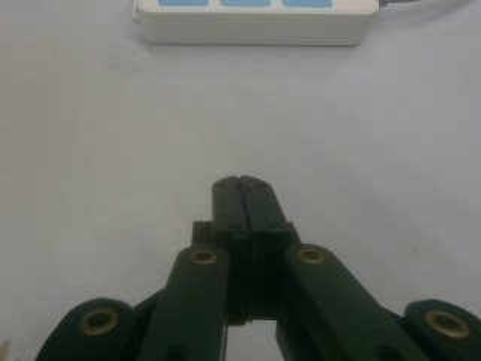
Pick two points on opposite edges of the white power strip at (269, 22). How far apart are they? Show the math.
Physical span ≈ 16.0 cm
Endpoints: (139, 22), (370, 22)
Apparent span = 370 - 139 = 231 px
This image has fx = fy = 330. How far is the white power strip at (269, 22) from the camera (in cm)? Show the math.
Distance = focal length · physical span / apparent span = 330 · 16.0 / 231 = 22.9 cm
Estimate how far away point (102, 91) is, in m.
0.22
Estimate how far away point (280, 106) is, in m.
0.22
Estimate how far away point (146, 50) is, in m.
0.24
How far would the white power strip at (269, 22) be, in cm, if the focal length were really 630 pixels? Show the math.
Distance = focal length · physical span / apparent span = 630 · 16.0 / 231 = 43.6 cm
